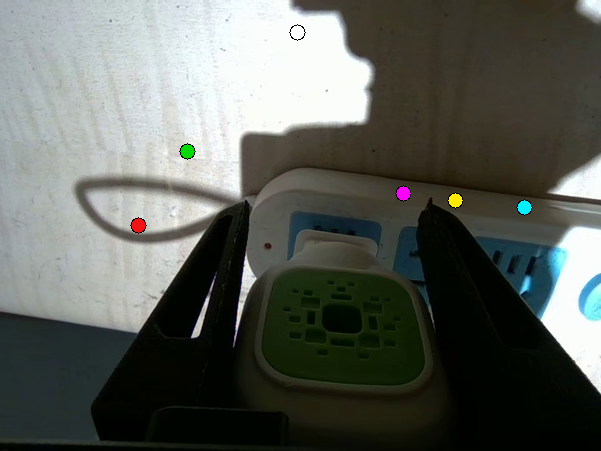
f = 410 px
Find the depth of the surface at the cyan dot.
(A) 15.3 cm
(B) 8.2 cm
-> (A) 15.3 cm
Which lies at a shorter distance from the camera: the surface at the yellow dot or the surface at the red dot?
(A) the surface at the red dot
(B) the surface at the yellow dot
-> (B) the surface at the yellow dot
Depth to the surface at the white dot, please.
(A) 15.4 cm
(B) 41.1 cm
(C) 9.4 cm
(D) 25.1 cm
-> (A) 15.4 cm
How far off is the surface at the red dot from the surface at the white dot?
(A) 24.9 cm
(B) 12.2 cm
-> (B) 12.2 cm
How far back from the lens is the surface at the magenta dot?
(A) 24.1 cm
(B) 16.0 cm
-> (B) 16.0 cm
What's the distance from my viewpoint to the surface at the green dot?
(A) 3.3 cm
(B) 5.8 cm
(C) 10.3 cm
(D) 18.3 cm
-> (D) 18.3 cm
